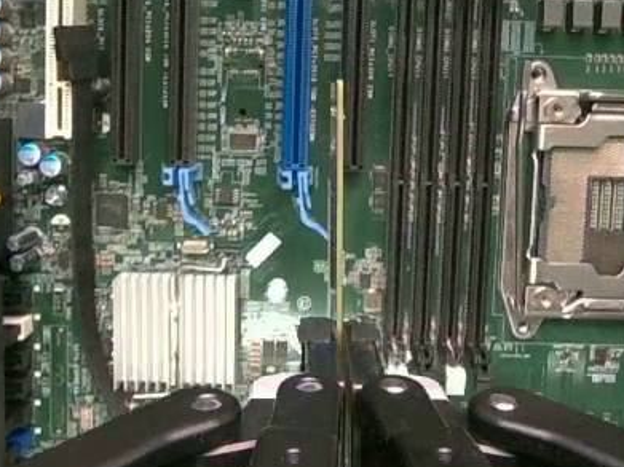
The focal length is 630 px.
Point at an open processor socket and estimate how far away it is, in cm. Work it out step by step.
Location: (605, 196)
Edge pixels: (601, 318), (611, 92)
Apparent size = sqrt((611 - 601)**2 + (318 - 92)**2) = 226 px
Real size ~ 8.3 cm
Distance = focal length * real size / apparent size = 630 * 8.3 / 226 = 23.1 cm
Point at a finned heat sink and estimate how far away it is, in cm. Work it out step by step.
Location: (177, 327)
Edge pixels: (116, 332), (239, 330)
Apparent size = sqrt((239 - 116)**2 + (332 - 330)**2) = 123 px
Real size ~ 4.5 cm
Distance = focal length * real size / apparent size = 630 * 4.5 / 123 = 23.0 cm
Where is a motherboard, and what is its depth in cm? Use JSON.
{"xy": [257, 184], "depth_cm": 23.2}
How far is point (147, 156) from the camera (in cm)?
23.1
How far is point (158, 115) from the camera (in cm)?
23.0
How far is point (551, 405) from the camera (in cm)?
9.9
